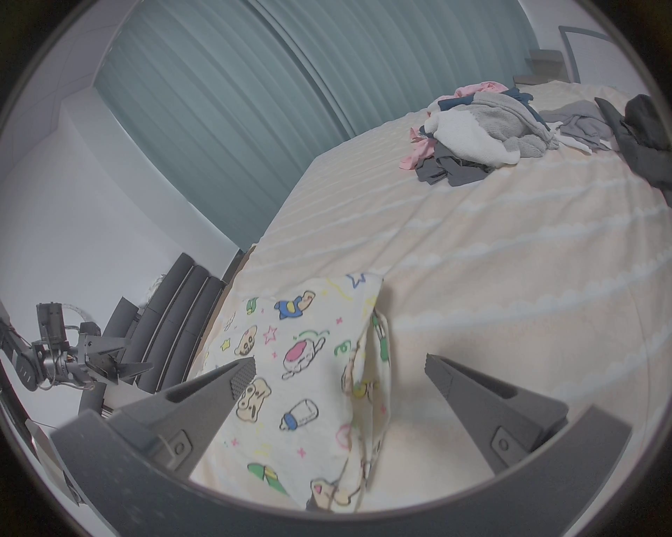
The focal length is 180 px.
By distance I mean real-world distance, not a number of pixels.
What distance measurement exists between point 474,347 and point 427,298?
0.217 ft

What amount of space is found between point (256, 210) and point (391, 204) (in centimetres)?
161.9

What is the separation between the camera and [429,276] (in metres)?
0.18

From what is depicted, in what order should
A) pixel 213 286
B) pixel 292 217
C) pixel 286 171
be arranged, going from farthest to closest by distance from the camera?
pixel 213 286 > pixel 286 171 > pixel 292 217

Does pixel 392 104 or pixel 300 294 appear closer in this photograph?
pixel 300 294

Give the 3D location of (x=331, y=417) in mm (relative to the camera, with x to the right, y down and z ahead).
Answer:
(-3, 111, 111)

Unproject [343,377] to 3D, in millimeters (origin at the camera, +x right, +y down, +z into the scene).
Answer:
(6, 84, 127)

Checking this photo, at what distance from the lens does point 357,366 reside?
127 millimetres

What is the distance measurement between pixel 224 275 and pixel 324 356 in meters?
1.96

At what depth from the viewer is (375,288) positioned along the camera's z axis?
15.7 cm

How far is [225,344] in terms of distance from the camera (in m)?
0.24

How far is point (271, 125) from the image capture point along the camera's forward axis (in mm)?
1039

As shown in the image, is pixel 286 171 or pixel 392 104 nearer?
pixel 392 104

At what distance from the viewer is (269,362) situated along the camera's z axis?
18.1cm

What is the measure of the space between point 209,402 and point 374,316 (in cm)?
12.8

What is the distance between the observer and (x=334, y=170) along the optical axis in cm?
65.2

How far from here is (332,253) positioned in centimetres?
30.9

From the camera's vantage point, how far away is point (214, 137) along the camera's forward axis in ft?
3.45

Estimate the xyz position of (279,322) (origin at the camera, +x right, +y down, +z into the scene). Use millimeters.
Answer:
(-66, 63, 204)

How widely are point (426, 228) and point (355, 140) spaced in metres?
0.93

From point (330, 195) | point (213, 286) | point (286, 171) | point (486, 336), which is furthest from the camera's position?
point (213, 286)

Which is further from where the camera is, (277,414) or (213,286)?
(213,286)

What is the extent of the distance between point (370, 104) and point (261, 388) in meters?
1.42
